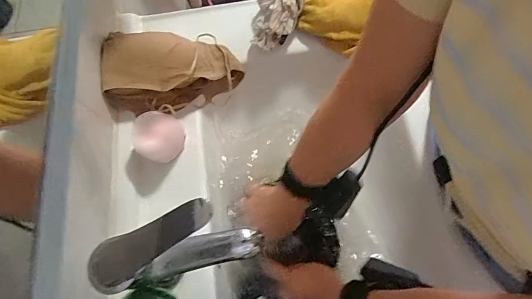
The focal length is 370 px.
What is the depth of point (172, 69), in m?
0.51
